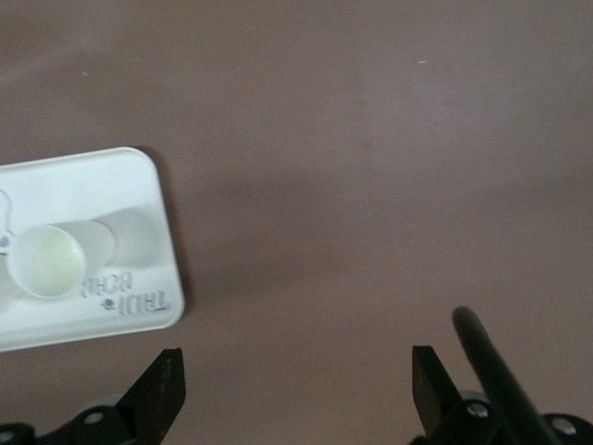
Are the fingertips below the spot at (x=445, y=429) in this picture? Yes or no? No
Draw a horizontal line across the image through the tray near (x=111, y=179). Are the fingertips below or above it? Below
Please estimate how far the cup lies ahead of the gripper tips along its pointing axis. 253mm
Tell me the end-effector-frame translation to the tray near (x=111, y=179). Left by 234mm, then up by 62mm, then forward by 300mm
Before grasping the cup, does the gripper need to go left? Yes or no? Yes
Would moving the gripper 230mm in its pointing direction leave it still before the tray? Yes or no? Yes
